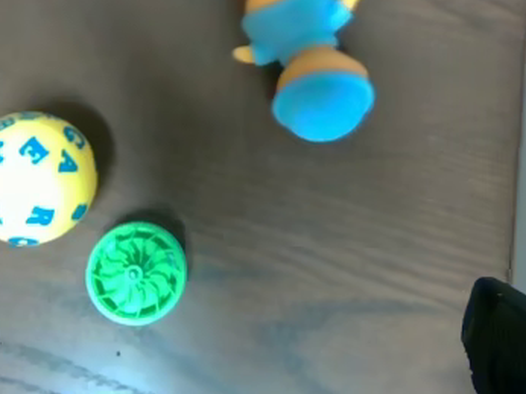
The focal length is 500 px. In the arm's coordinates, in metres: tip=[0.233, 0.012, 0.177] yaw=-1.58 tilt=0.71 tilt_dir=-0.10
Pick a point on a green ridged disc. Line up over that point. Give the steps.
Green ridged disc: at (137, 270)
Going straight down, the gripper lands at: (193, 272)
Gap right in the image ≈ -0.029 m
Gap up in the image ≈ 0.002 m
Image right, in the arm's axes = (cos(yaw), sin(yaw)) = (cos(-1.58), sin(-1.58)) = (-0.009, -1.000)
Image up, in the arm's axes = (-sin(yaw), cos(yaw)) = (1.000, -0.009)
Move = gap right × image right + gap up × image up = -0.029 × (-0.009, -1.000) + 0.002 × (1.000, -0.009) = (0.002, 0.029) m
New position = tip + move = (0.233, 0.012) + (0.002, 0.029) = (0.235, 0.041) m
Length of the move = √(0.002² + 0.029²) = 0.029 m
Lined up before the move (within 0.02 m)? 0.029 ≥ 0.02, so no
